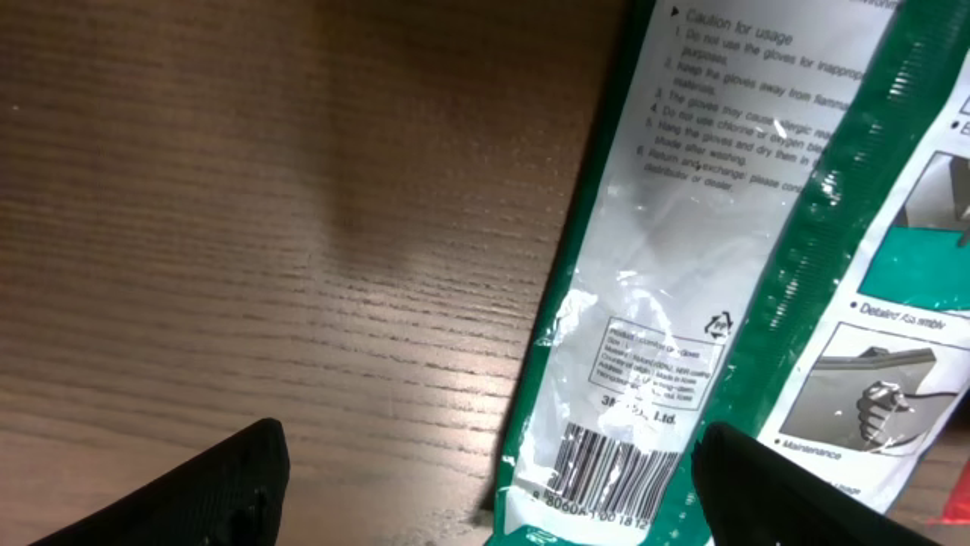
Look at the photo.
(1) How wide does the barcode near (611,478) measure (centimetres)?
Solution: 3 cm
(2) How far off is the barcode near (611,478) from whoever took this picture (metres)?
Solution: 0.15 m
